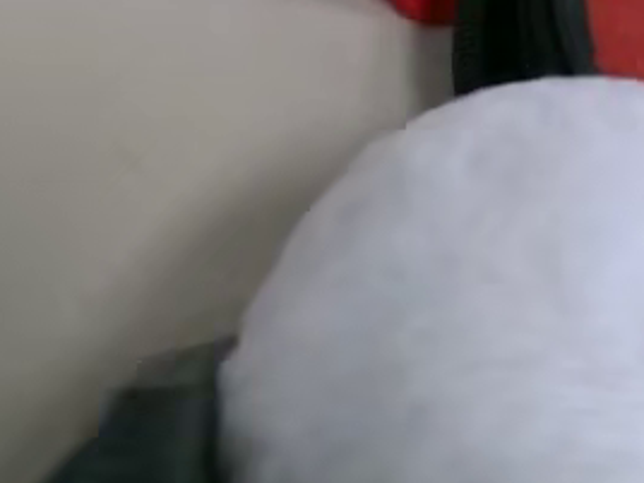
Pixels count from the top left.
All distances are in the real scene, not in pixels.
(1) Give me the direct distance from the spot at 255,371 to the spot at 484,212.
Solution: 0.023 meters
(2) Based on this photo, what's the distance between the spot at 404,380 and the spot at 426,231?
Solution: 0.013 meters
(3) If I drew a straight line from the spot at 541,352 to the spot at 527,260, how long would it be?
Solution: 0.008 meters
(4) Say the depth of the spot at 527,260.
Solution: 0.072 meters
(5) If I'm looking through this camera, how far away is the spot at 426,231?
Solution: 0.075 meters
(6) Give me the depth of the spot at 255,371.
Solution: 0.079 meters
